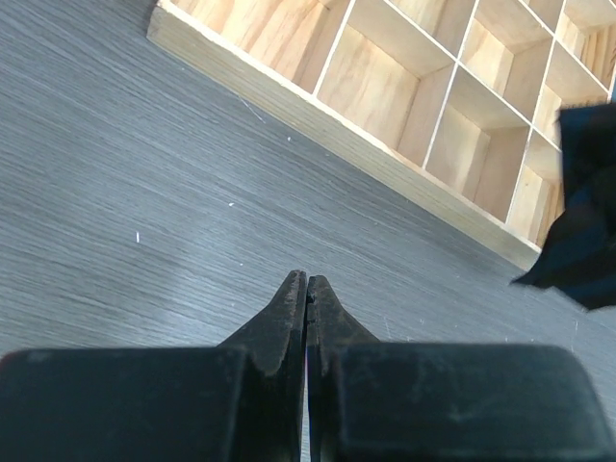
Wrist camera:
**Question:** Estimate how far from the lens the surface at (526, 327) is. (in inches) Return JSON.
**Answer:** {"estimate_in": 18.0}

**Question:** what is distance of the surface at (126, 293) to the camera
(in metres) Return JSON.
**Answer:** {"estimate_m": 0.275}

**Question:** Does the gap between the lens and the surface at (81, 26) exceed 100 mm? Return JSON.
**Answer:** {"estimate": true}

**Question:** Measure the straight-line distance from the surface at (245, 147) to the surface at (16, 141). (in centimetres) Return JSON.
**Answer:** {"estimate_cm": 14.6}

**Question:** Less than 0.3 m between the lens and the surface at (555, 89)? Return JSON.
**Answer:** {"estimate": false}

